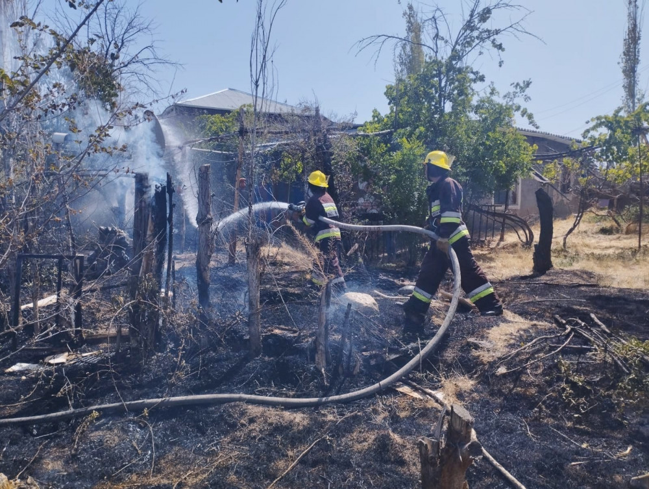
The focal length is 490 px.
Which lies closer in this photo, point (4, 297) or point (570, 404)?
point (570, 404)

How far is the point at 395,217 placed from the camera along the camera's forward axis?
9.34 m

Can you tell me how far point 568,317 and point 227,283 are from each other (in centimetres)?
435

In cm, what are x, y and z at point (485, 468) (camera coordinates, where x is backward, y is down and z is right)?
(-327, 150, 107)

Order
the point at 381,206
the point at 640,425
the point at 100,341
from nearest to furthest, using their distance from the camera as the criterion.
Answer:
the point at 640,425 < the point at 100,341 < the point at 381,206

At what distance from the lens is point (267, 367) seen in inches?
186

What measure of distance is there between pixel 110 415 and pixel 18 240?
69.4 inches

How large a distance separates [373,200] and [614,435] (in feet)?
23.0

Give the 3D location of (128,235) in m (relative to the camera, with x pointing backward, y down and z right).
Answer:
(-8.75, -0.16, -3.51)

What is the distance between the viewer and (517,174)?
11289mm

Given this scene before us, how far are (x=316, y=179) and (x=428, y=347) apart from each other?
10.9 ft

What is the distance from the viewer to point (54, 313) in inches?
193

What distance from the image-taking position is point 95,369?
15.4 ft

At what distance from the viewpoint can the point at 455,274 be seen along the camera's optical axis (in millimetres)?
5258

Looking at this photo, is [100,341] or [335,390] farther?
[100,341]

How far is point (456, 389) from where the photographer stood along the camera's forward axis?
14.3ft

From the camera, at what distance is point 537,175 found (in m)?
11.8

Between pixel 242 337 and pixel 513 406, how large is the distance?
107 inches

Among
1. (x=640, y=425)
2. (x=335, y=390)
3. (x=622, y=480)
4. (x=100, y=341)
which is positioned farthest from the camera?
(x=100, y=341)

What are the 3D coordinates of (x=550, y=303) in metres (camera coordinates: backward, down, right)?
(-6.29, 0.76, 2.90)

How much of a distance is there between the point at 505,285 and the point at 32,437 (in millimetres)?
6406

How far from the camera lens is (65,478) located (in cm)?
335

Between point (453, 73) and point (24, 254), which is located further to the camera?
point (453, 73)
